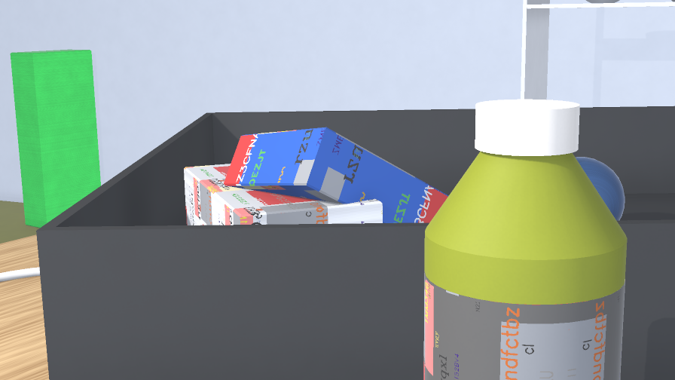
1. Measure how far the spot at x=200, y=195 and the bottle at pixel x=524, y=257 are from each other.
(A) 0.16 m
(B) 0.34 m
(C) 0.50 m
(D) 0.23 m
D
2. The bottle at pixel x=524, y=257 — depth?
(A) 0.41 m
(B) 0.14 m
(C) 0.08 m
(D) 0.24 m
D
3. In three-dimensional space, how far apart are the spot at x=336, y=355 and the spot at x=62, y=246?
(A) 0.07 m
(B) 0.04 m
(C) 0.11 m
C
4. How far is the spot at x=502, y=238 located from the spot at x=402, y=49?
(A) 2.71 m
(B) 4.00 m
A
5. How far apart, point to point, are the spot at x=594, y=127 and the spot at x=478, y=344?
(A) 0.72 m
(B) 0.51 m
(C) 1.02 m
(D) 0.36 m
B
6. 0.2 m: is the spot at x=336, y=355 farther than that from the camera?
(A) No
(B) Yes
B
